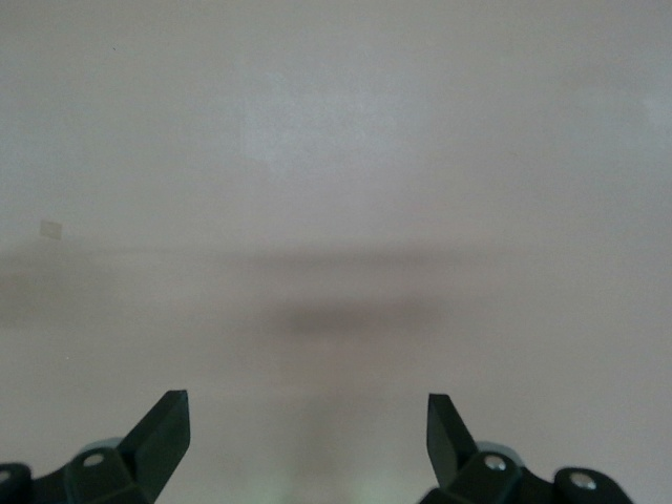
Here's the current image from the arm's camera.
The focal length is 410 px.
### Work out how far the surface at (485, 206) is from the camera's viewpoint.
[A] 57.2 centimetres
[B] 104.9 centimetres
A

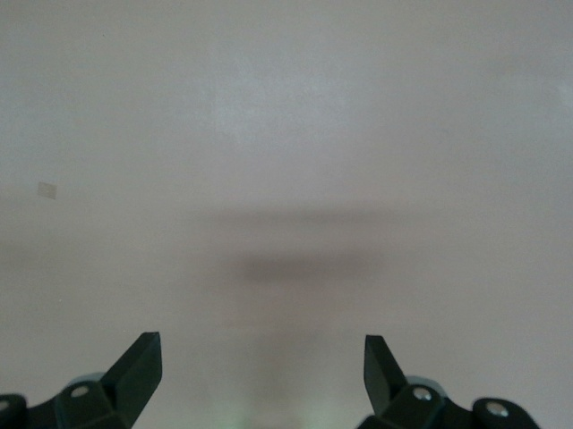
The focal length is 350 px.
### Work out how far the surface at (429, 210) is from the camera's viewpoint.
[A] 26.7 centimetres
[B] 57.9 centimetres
B

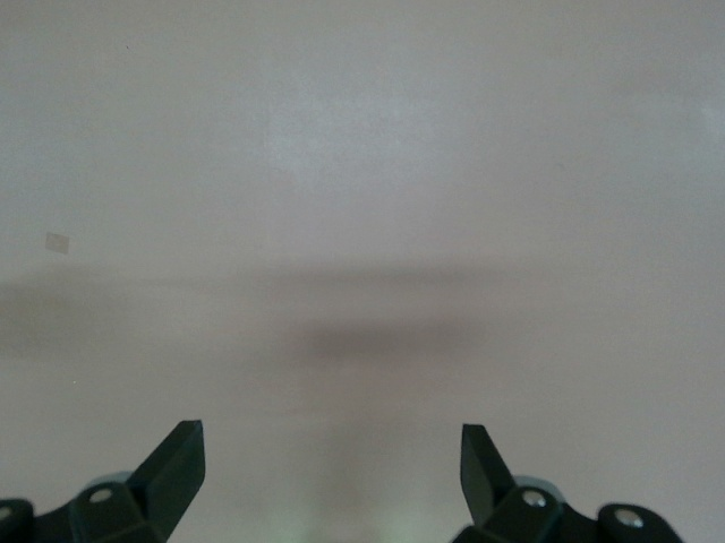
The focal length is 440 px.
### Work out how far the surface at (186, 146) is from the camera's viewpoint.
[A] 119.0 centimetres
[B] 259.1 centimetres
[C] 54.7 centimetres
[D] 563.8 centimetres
C

